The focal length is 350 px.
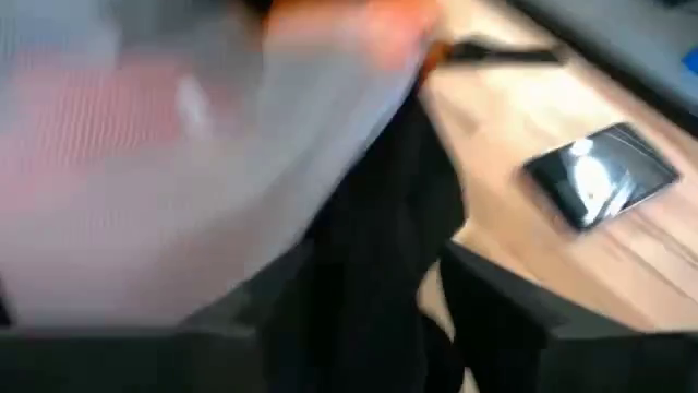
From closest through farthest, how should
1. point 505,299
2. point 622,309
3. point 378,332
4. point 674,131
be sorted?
1. point 505,299
2. point 378,332
3. point 622,309
4. point 674,131

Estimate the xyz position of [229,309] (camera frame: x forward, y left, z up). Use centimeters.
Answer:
(6.3, 2.1, -2.0)

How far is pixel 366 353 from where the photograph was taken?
10.3 centimetres

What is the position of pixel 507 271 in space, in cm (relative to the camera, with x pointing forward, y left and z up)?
(8.3, -3.8, -1.7)

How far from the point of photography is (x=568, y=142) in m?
0.33

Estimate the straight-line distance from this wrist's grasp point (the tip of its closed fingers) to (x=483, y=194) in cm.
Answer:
20.1

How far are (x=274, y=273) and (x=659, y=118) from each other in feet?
1.51

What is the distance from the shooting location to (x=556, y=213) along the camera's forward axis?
28.2cm

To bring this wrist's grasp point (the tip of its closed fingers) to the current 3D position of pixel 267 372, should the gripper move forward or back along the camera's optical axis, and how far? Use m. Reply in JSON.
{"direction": "back", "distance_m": 0.050}

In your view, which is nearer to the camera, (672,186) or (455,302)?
(455,302)

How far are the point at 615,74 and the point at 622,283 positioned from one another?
0.27m

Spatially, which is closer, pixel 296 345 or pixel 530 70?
pixel 296 345

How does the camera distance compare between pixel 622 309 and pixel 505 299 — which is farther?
pixel 622 309

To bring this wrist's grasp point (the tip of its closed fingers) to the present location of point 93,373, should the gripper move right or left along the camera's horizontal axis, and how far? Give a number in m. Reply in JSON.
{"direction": "left", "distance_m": 0.035}

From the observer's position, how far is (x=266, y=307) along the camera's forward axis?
0.06 meters

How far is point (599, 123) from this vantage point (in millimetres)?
348

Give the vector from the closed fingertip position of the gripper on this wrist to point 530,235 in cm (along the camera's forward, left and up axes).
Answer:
(15.7, -12.9, -1.0)

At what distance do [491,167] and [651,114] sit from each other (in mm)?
220

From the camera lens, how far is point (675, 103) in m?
0.38

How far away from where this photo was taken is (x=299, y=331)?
0.262ft

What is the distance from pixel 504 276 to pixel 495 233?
0.20 m

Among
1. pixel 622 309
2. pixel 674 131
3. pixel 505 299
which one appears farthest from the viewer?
pixel 674 131

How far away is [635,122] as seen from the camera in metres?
0.36

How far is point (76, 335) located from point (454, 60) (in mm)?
391

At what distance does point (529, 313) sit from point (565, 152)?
1.001 ft

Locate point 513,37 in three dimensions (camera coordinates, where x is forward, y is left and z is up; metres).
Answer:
(0.403, -0.192, 0.183)

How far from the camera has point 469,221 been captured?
26.5 centimetres
